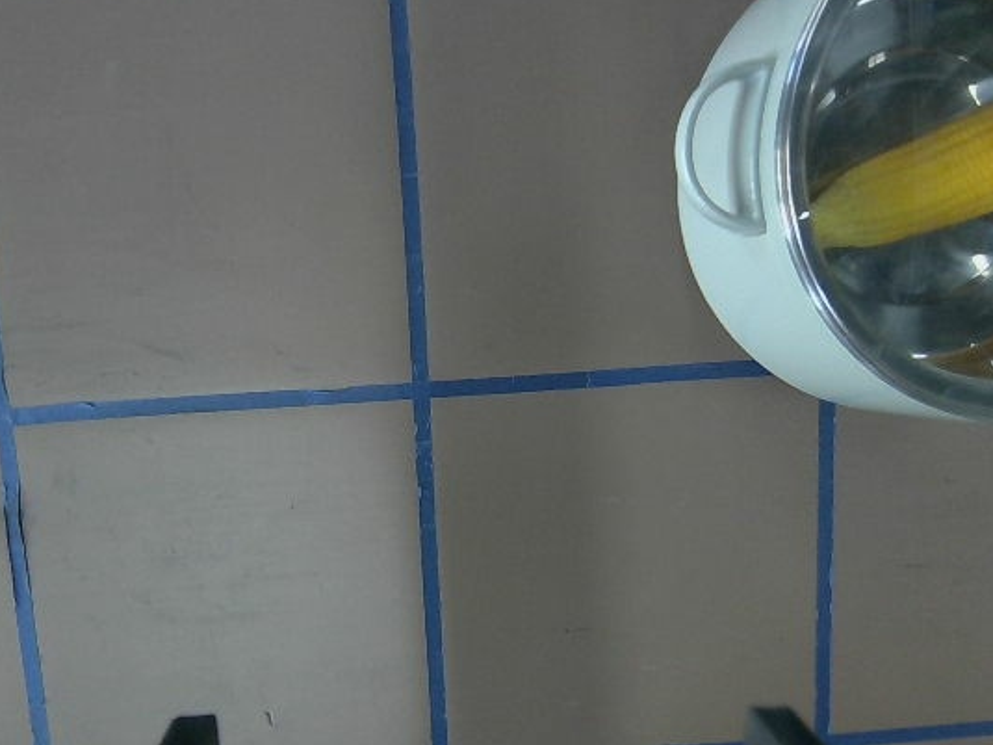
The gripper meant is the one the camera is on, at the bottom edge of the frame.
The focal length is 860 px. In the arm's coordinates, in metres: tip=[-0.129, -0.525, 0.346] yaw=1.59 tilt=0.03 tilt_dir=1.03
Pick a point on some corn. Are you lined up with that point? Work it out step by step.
Corn: pixel (932, 182)
Spot straight below the gripper: (412, 448)
Error right in the image ≈ 0.248 m
Error up in the image ≈ 0.137 m
Image right, in the arm's axes = (cos(yaw), sin(yaw)) = (cos(1.59), sin(1.59)) = (-0.019, 1.000)
Image up, in the arm's axes = (-sin(yaw), cos(yaw)) = (-1.000, -0.019)
Move = error right × image right + error up × image up = 0.248 × (-0.019, 1.000) + 0.137 × (-1.000, -0.019) = (-0.142, 0.245) m
Target = tip + move = (-0.129, -0.525) + (-0.142, 0.245) = (-0.271, -0.280) m
Distance to move = √((-0.142)² + 0.245²) = 0.283 m
Lined up (within 0.02 m)? 0.283 ≥ 0.02, so no
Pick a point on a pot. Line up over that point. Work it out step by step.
Pot: pixel (838, 132)
Spot straight below the gripper: (412, 448)
Error right in the image ≈ 0.223 m
Error up in the image ≈ 0.170 m
Image right, in the arm's axes = (cos(yaw), sin(yaw)) = (cos(1.59), sin(1.59)) = (-0.019, 1.000)
Image up, in the arm's axes = (-sin(yaw), cos(yaw)) = (-1.000, -0.019)
Move = error right × image right + error up × image up = 0.223 × (-0.019, 1.000) + 0.170 × (-1.000, -0.019) = (-0.174, 0.220) m
Target = tip + move = (-0.129, -0.525) + (-0.174, 0.220) = (-0.303, -0.305) m
Distance to move = √((-0.174)² + 0.220²) = 0.280 m
Already lined up (within 0.02 m)? 0.280 ≥ 0.02, so no
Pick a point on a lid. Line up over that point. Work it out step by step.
Lid: pixel (888, 121)
Spot straight below the gripper: (412, 448)
Error right in the image ≈ 0.250 m
Error up in the image ≈ 0.175 m
Image right, in the arm's axes = (cos(yaw), sin(yaw)) = (cos(1.59), sin(1.59)) = (-0.019, 1.000)
Image up, in the arm's axes = (-sin(yaw), cos(yaw)) = (-1.000, -0.019)
Move = error right × image right + error up × image up = 0.250 × (-0.019, 1.000) + 0.175 × (-1.000, -0.019) = (-0.180, 0.247) m
Target = tip + move = (-0.129, -0.525) + (-0.180, 0.247) = (-0.309, -0.278) m
Distance to move = √((-0.180)² + 0.247²) = 0.306 m
Already lined up (within 0.02 m)? 0.306 ≥ 0.02, so no
